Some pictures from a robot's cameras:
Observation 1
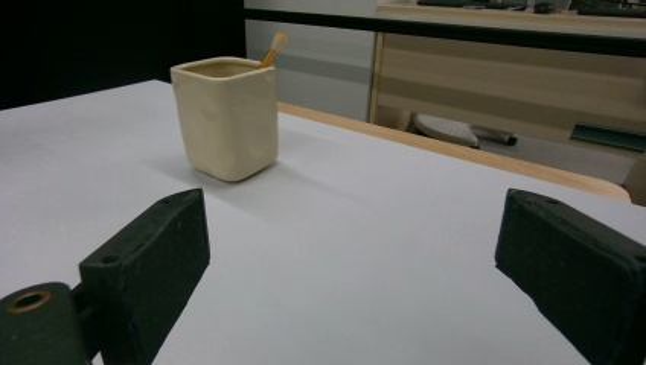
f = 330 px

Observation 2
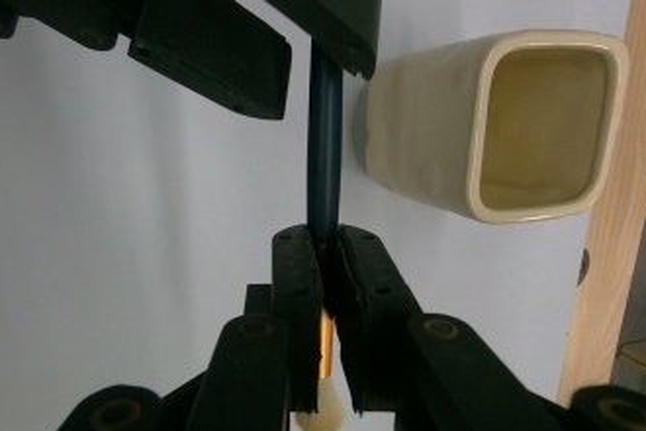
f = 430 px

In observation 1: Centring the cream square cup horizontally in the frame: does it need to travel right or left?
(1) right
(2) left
1

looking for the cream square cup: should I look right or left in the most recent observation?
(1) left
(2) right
2

